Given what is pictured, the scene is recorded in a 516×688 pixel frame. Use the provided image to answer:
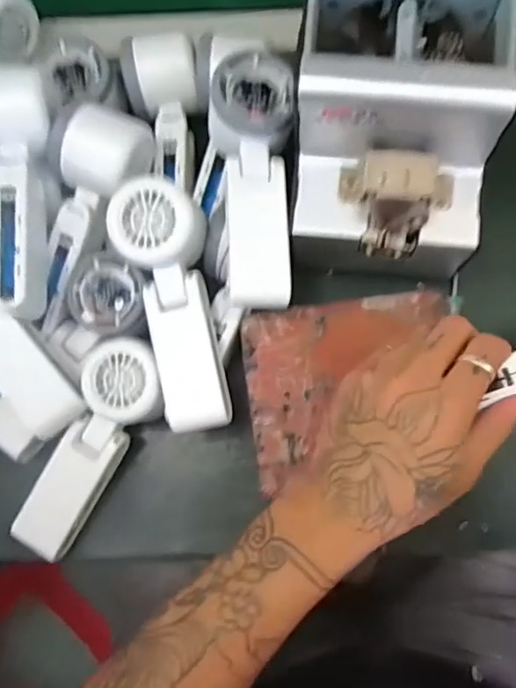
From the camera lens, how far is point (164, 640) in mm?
304

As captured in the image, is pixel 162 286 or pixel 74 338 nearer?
pixel 162 286

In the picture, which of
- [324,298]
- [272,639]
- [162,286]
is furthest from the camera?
[324,298]

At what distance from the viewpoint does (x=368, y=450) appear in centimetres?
29.4

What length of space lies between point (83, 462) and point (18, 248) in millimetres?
150

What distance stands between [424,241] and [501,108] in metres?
0.088

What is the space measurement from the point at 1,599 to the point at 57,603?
12.5 cm

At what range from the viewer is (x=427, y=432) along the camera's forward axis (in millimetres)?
279

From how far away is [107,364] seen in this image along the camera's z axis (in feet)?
1.280

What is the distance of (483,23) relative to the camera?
0.352 m

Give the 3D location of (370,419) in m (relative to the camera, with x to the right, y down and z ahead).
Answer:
(0.062, 0.041, 0.298)

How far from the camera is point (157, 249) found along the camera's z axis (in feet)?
1.206

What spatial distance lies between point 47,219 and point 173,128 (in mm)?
114

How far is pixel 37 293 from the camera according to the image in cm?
38.6

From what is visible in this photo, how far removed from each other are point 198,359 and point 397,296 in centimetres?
14.8

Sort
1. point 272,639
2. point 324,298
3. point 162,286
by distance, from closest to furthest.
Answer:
point 272,639 < point 162,286 < point 324,298

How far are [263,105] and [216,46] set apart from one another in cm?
8.1

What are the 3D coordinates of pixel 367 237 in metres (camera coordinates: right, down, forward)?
(0.073, -0.069, 0.364)

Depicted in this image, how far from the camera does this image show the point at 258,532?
12.39 inches

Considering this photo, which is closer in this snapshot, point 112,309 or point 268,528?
point 268,528

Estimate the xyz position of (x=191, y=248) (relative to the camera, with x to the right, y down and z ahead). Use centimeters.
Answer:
(-4.4, -6.4, 38.7)

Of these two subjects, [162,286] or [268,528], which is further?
[162,286]

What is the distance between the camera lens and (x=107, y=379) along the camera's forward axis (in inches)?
15.30
